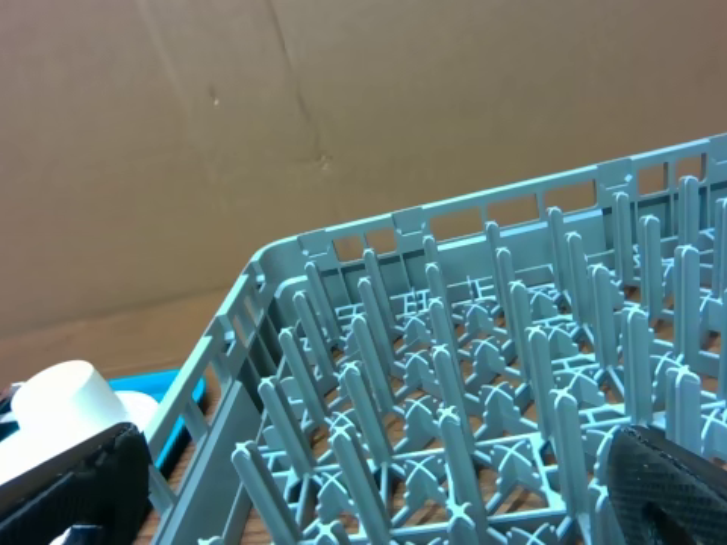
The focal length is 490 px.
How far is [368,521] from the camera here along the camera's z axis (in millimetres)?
261

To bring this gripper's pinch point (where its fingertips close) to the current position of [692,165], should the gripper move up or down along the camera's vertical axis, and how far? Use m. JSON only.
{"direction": "up", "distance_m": 0.126}

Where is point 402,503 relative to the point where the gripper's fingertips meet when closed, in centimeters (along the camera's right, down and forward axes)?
(2.2, 10.9, 20.9)

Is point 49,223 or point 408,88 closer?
point 408,88

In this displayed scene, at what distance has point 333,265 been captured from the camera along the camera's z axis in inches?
19.29

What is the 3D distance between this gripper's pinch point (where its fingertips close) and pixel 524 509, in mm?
226

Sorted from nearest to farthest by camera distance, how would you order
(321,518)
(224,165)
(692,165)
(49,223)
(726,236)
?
(321,518) < (726,236) < (692,165) < (224,165) < (49,223)

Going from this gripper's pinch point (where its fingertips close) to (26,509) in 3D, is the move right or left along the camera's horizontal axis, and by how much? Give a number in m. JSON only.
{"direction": "left", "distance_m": 0.046}

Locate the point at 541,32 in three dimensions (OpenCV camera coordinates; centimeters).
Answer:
(18.7, -25.2, 50.6)

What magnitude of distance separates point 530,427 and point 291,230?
41.9 cm

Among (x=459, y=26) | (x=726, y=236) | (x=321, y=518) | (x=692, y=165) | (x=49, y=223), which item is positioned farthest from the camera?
(x=49, y=223)

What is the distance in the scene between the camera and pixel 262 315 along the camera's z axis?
44.0 centimetres

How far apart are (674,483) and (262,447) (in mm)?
337

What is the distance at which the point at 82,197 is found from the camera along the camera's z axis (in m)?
0.664

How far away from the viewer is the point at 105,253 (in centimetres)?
70.0

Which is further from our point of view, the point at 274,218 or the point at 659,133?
the point at 274,218

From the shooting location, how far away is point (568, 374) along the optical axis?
1.153 feet

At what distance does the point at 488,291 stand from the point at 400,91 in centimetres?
25.0

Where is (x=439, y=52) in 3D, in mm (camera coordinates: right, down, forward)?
(83, -239, 528)

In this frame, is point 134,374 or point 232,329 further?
point 134,374

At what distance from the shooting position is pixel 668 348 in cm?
34.7

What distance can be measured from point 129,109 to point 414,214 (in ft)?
1.270

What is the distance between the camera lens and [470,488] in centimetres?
24.8

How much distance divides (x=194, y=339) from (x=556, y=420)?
0.469 meters

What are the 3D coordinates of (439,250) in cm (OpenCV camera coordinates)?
(7.4, -2.1, 47.2)

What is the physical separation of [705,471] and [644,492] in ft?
0.048

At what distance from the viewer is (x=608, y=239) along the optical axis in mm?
427
